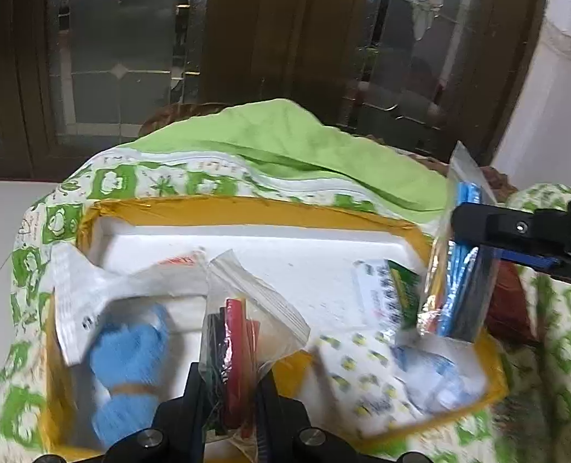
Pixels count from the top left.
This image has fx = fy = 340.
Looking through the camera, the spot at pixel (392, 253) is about 327 mm away.
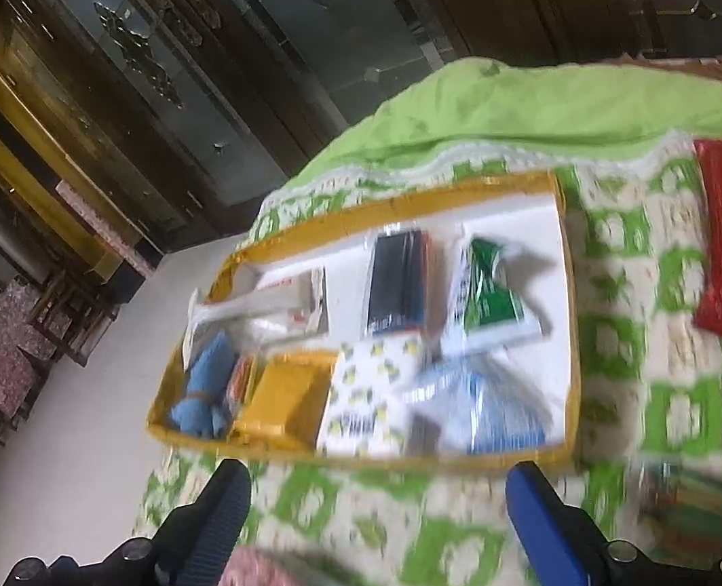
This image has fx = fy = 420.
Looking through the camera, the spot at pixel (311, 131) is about 1309 mm away.
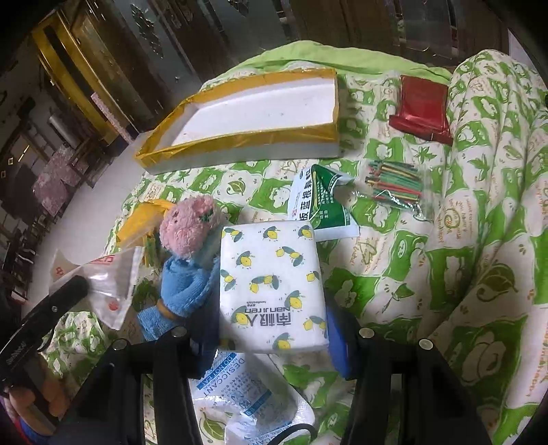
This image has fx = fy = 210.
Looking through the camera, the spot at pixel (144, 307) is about 186 mm away.
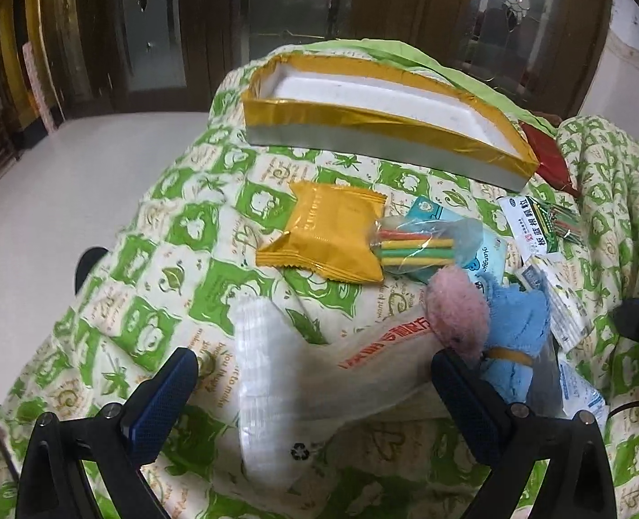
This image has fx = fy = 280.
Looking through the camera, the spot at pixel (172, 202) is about 190 mm away.
